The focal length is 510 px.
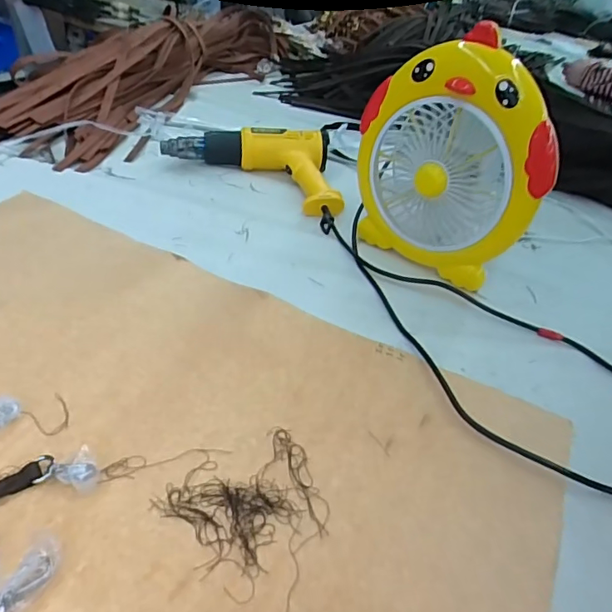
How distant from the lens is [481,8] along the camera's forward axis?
223.6cm

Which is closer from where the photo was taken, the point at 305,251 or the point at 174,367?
the point at 174,367

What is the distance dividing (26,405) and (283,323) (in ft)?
0.875

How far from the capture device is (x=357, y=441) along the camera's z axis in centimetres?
46.5

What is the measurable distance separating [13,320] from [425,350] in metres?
0.444

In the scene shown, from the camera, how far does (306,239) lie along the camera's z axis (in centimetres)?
72.1

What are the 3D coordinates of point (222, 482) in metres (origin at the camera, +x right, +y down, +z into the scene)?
(-0.069, 0.145, 0.416)

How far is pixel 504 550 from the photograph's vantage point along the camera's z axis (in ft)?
1.288

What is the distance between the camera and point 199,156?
0.849 metres

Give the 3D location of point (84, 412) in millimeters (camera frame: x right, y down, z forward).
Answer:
(-202, 97, 461)

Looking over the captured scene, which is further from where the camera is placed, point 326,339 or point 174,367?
point 326,339

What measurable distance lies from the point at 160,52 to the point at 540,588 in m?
1.140

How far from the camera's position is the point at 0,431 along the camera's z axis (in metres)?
0.436

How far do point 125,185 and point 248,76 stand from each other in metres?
0.640

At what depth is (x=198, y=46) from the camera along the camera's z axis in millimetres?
1181

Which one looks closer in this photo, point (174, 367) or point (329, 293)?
point (174, 367)

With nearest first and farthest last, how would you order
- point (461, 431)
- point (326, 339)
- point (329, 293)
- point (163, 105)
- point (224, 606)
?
point (224, 606) → point (461, 431) → point (326, 339) → point (329, 293) → point (163, 105)

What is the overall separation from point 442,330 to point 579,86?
1.358 metres

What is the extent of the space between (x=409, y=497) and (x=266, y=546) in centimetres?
12.7

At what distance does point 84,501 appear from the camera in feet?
1.301

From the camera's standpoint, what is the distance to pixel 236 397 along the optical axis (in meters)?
0.492

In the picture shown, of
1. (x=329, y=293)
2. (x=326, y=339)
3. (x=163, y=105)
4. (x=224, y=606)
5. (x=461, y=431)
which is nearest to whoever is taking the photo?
(x=224, y=606)

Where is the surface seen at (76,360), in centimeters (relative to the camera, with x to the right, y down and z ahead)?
(-23.0, 5.5, 50.7)
